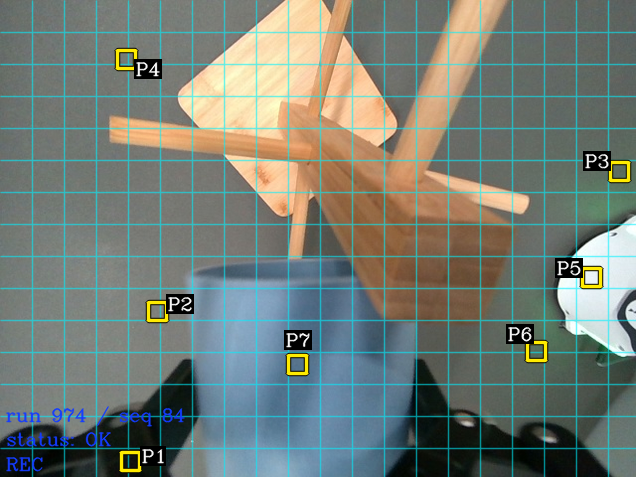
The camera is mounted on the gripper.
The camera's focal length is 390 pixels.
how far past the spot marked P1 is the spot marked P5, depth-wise Around 39.8 cm deeper.
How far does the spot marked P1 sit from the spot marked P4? Approximately 35.7 cm.
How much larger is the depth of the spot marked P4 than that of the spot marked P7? Just about 23.8 cm.
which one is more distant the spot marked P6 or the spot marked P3 That would be the spot marked P6.
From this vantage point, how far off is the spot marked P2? 44.7 cm, roughly.
